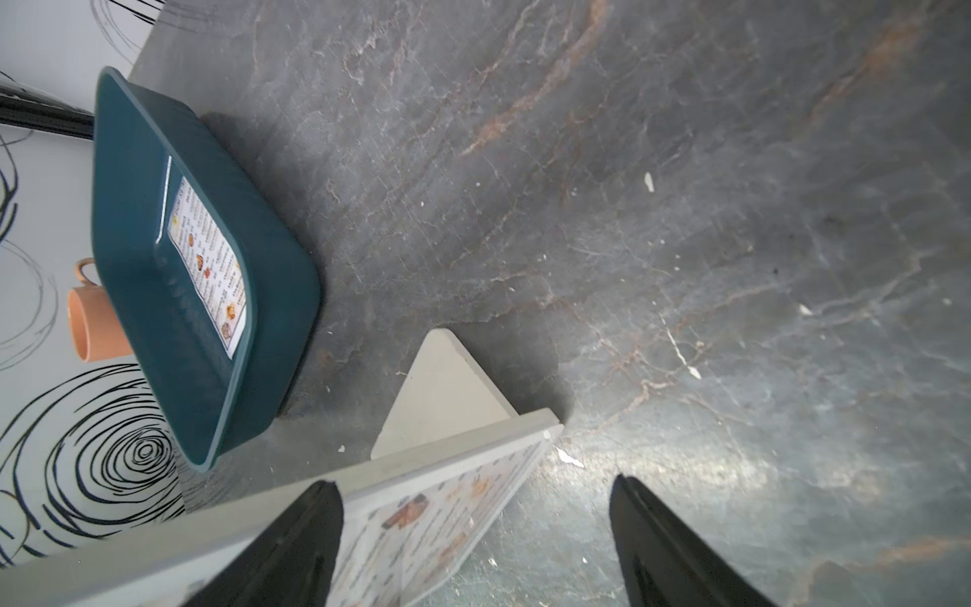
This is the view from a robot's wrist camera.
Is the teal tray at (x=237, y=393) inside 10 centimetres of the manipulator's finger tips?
No

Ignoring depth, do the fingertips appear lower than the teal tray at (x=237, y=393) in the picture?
Yes

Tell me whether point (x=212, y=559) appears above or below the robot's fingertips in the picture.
Below

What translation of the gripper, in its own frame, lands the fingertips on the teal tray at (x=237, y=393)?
Left 19.2 centimetres / down 9.5 centimetres / forward 14.9 centimetres

